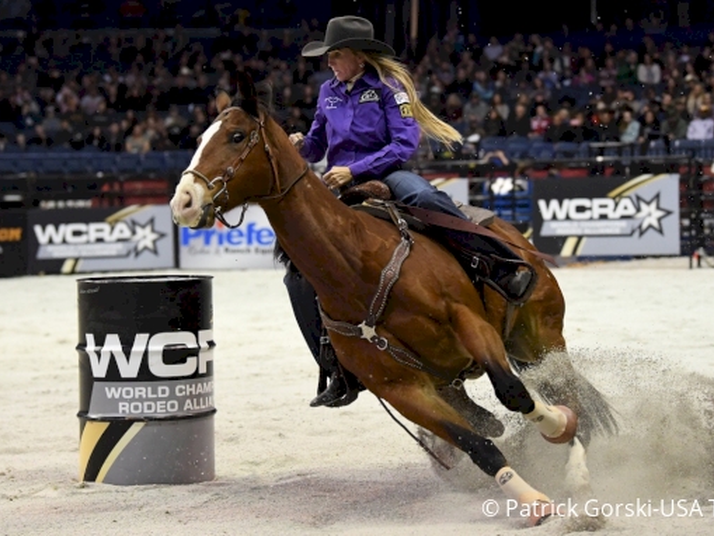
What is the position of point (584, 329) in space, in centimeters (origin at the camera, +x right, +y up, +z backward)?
(210, -56, -1116)

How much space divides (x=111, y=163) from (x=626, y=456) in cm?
1934

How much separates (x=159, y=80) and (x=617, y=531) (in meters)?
25.0

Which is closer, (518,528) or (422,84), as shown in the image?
(518,528)

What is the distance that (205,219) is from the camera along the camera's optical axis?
4643 millimetres

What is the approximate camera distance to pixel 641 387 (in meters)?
6.65

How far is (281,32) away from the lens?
105 ft

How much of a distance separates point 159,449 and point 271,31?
27027 mm

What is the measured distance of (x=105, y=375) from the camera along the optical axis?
5.99 m

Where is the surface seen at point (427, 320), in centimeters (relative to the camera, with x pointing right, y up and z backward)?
(30, -22, -514)

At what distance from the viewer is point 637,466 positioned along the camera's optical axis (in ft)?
19.3

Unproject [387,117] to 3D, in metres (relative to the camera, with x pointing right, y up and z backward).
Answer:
(0.14, 0.69, -5.56)

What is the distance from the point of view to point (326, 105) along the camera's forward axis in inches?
224

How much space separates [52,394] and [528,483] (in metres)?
4.56

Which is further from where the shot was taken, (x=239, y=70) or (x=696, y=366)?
(x=696, y=366)

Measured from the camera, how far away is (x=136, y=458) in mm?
6038

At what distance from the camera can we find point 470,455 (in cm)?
513

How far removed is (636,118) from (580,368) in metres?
15.6

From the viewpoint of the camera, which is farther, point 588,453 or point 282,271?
point 282,271

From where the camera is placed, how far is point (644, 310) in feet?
40.4

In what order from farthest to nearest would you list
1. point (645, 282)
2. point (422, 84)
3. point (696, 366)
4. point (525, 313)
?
1. point (422, 84)
2. point (645, 282)
3. point (696, 366)
4. point (525, 313)

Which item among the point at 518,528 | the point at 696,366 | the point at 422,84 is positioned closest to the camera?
the point at 518,528

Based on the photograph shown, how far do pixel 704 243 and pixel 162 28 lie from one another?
1924cm
